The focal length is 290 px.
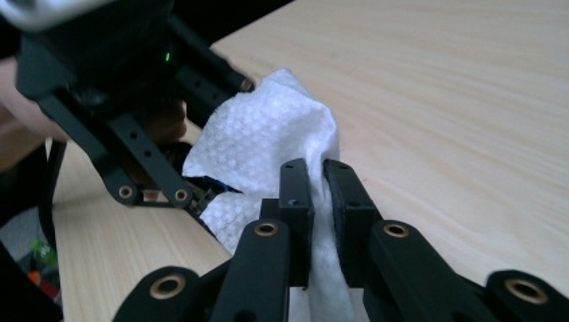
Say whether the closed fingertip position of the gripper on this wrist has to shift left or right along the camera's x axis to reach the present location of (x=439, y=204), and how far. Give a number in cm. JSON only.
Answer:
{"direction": "right", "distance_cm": 9.1}

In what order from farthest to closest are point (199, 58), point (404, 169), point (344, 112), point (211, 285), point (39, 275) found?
point (39, 275), point (344, 112), point (404, 169), point (199, 58), point (211, 285)

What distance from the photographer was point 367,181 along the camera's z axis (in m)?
0.21

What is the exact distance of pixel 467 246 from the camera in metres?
0.16

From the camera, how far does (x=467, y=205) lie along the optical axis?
18.1 cm

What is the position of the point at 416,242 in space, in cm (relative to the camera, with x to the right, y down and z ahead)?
(2.9, 1.8, 6.3)

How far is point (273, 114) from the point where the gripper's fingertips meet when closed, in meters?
0.03

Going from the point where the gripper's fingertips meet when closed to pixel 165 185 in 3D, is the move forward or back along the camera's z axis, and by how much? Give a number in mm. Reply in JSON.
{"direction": "forward", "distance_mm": 20}

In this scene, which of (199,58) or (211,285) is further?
(199,58)

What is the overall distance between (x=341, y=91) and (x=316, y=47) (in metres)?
0.12

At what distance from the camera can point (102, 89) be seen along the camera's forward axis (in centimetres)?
12.6

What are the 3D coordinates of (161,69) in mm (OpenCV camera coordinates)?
(-59, -44, 140)

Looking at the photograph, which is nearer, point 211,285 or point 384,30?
point 211,285

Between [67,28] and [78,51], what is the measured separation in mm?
12

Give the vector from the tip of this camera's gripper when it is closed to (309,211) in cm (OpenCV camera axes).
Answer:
(-0.2, 0.6, -3.9)

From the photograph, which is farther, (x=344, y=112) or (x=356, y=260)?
(x=344, y=112)

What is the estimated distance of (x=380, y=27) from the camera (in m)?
0.38

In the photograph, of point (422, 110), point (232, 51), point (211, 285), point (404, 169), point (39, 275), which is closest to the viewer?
point (211, 285)

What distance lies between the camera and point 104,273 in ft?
0.70

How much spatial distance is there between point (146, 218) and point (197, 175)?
0.467ft

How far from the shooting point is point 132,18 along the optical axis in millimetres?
108

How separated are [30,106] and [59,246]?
0.459 feet

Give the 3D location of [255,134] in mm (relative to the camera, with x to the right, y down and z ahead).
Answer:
(-12, -11, 119)

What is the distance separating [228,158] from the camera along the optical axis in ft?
0.40

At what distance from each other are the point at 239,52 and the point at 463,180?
35.1 cm

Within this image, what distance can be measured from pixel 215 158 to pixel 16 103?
0.427 feet

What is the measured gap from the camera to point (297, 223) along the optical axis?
0.07 metres
